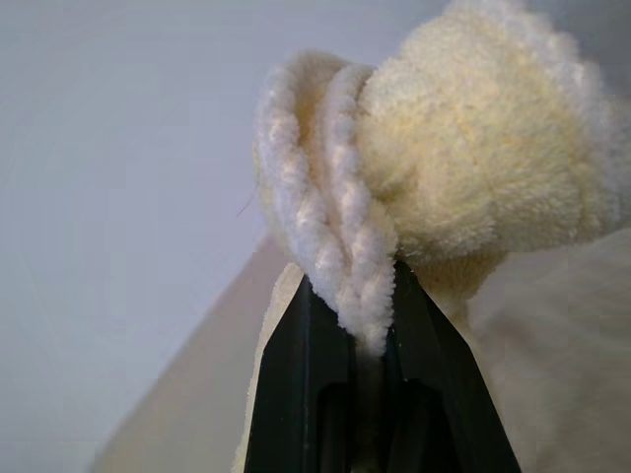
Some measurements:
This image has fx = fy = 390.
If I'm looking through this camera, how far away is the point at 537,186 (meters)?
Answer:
Close to 0.07 m.
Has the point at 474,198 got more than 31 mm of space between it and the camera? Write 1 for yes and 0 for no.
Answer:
1
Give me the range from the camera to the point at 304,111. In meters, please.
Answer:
Close to 0.08 m.
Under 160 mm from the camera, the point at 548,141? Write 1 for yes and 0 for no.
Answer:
1
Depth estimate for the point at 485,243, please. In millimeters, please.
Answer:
Close to 79 mm.
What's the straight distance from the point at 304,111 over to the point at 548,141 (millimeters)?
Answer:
approx 46 mm
